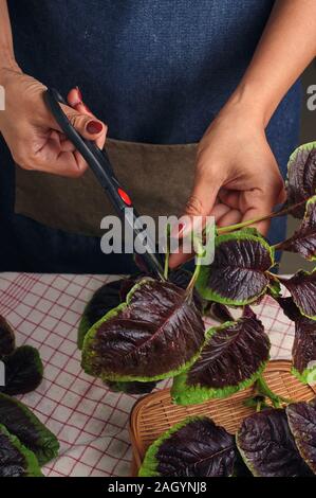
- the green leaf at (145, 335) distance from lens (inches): 34.1
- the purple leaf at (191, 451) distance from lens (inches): 35.4
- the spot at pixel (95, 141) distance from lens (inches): 38.5
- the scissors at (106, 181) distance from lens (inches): 37.1
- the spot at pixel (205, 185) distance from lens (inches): 40.2
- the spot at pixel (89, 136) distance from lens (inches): 38.2
